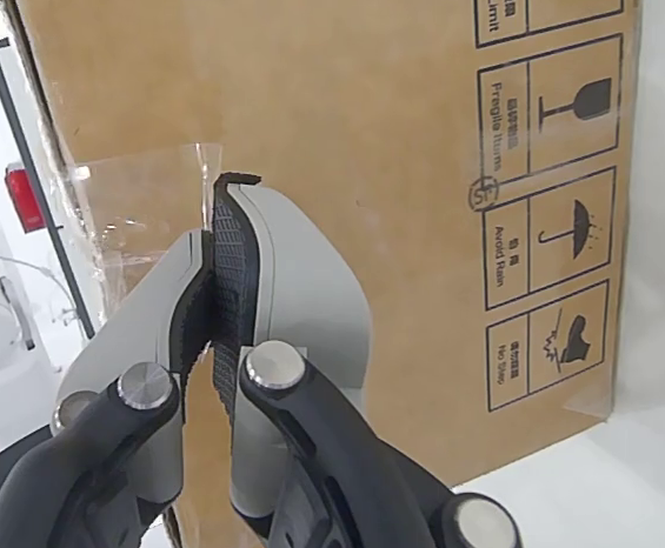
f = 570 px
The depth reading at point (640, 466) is 24.0 cm.
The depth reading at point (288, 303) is 9.3 cm.
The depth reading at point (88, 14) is 11.4 cm.
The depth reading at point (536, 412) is 22.6 cm.
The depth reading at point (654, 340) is 21.3 cm.
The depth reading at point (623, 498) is 25.6 cm.
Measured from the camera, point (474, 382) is 20.8 cm away.
